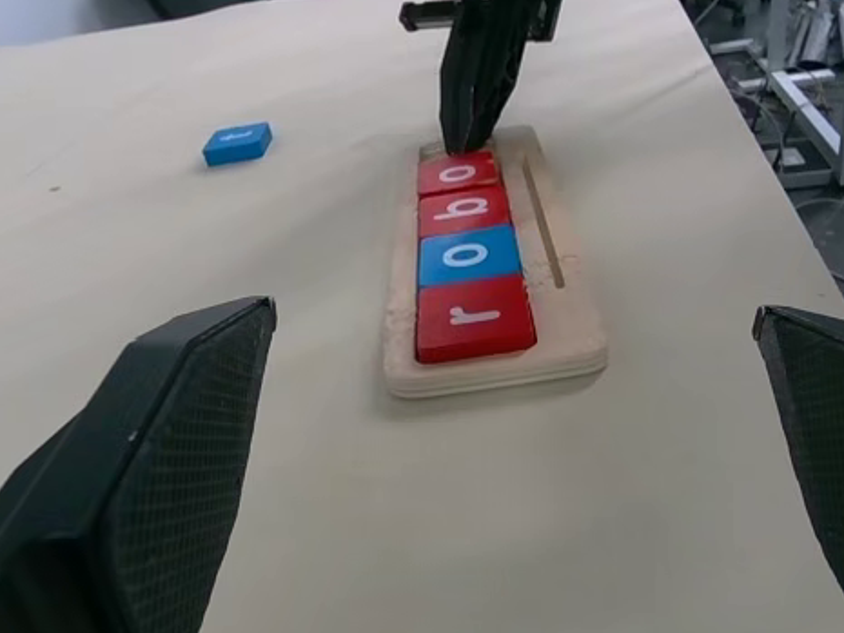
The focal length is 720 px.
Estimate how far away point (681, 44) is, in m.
0.451
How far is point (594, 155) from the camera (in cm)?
32.6
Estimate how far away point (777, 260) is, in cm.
23.5
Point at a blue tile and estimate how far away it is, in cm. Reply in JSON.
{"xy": [478, 254], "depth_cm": 24.9}
